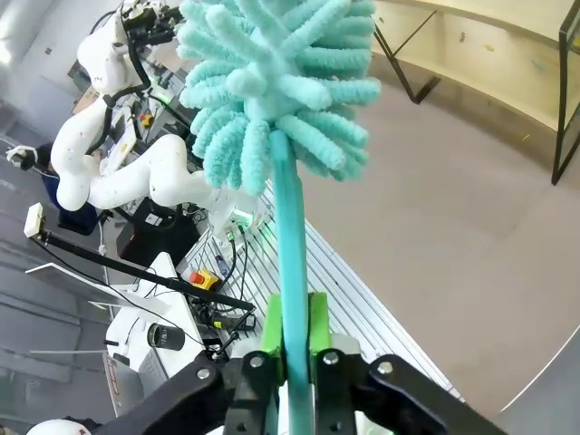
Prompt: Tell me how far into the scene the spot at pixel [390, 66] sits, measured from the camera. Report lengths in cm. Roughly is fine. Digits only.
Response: 84

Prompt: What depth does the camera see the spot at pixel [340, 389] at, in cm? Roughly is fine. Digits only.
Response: 8

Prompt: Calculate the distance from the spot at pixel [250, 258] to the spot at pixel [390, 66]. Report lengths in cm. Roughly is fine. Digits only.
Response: 75

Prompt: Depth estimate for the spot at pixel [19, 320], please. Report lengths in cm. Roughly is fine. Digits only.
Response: 259

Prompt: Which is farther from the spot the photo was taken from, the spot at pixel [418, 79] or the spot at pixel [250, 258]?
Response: spot at pixel [250, 258]

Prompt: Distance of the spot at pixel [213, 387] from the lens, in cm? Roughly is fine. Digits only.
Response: 9

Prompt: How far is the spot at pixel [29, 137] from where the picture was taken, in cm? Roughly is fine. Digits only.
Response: 434

